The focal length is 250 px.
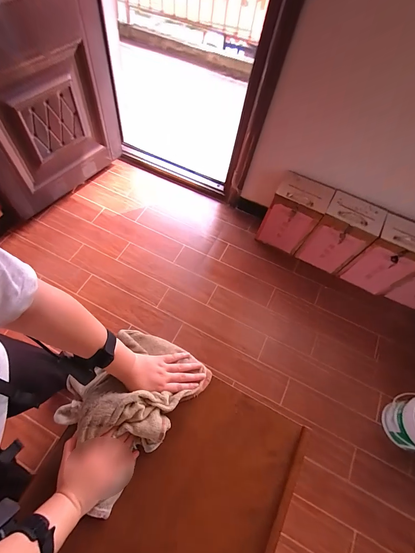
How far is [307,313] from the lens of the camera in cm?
143.9

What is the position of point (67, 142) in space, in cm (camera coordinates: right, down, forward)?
(-80.1, -74.1, 142.7)

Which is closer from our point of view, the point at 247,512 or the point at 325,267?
the point at 247,512

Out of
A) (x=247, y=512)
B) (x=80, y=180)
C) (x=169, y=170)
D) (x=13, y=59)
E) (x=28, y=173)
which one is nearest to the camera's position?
(x=247, y=512)

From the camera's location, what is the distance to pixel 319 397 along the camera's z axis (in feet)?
4.00

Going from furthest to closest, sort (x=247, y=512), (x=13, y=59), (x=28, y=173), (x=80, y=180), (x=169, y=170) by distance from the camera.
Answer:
(x=169, y=170)
(x=80, y=180)
(x=28, y=173)
(x=13, y=59)
(x=247, y=512)

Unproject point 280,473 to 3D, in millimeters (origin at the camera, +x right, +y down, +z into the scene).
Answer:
(127, 351, 423)

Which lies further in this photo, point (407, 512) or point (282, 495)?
point (407, 512)

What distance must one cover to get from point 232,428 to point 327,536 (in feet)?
3.23

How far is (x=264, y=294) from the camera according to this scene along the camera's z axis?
1.45m

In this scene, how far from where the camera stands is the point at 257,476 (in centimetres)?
42.1

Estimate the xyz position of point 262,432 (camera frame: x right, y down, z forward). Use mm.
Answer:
(100, 297, 454)

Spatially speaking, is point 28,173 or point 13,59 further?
point 28,173

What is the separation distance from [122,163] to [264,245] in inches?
44.37

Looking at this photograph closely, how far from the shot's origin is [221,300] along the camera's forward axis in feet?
4.60

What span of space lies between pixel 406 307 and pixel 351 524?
3.713 feet

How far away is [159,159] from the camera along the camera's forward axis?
5.883 feet

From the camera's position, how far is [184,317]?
1321mm

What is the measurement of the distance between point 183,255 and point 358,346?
1075 millimetres

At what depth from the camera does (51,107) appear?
1258 mm

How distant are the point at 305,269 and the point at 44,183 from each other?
156.9 cm

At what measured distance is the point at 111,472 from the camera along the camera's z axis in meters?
0.38

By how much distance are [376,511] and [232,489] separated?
107.7cm
